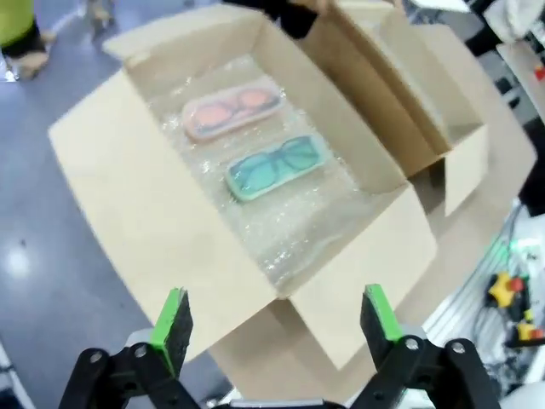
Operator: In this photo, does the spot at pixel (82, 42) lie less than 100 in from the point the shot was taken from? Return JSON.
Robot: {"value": true}
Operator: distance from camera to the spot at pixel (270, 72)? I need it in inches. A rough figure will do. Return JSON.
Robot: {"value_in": 20}
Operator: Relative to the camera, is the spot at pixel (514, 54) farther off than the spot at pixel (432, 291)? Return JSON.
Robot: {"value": true}
